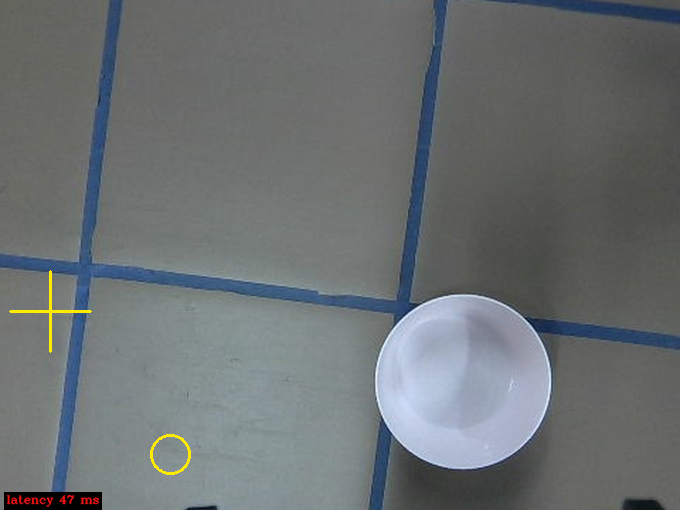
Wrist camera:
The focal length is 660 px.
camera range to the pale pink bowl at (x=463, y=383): 48.1 cm.
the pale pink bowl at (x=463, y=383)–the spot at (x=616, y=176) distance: 19.0 cm.
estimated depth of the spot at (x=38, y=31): 50.6 cm.
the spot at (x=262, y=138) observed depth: 49.5 cm.
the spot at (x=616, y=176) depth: 47.9 cm.
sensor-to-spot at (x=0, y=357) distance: 50.5 cm.
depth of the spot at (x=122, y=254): 50.0 cm.
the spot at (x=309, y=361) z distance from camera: 49.1 cm.
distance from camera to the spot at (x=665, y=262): 47.6 cm.
